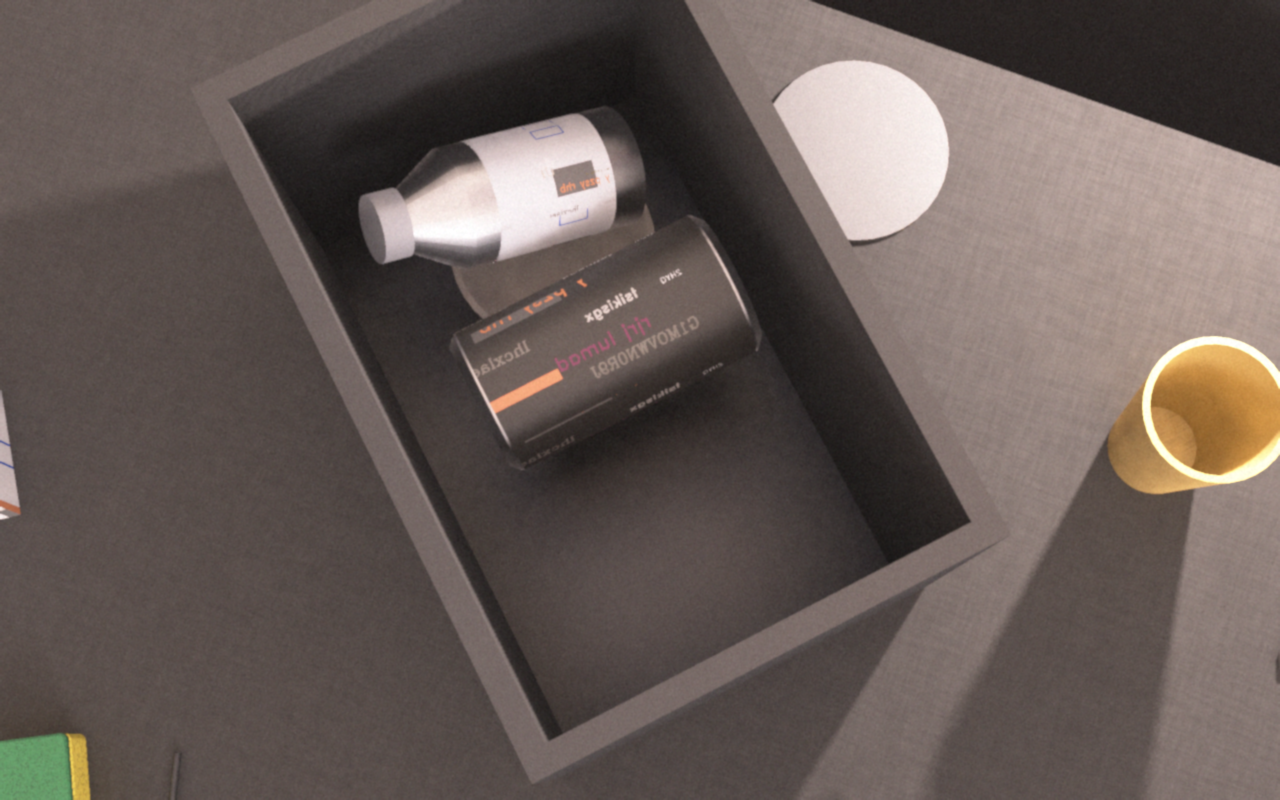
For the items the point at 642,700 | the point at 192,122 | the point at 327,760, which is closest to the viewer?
the point at 642,700

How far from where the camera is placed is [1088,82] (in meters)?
1.226

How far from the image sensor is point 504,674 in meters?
0.687

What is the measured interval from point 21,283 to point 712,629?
0.389 meters

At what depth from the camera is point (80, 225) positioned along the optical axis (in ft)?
3.113

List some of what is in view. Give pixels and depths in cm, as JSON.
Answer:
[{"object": "can", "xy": [607, 341], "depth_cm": 77.5}, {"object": "bottle", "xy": [511, 193], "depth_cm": 78.9}]

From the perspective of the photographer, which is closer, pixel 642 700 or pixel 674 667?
pixel 642 700

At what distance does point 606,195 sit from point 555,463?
0.546 feet

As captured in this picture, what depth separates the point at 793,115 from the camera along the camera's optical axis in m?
0.954

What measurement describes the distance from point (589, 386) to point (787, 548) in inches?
7.17

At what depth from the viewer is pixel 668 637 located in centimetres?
90.5

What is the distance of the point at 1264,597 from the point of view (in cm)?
91.1

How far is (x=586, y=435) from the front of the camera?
0.799 meters

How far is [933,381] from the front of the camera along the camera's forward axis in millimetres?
932

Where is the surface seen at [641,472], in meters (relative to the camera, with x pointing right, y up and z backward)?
(0.001, -0.036, -0.921)

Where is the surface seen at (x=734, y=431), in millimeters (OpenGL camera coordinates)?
(47, -16, -924)

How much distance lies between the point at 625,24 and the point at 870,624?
31.0 cm

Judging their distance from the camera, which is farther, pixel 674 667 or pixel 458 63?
pixel 674 667
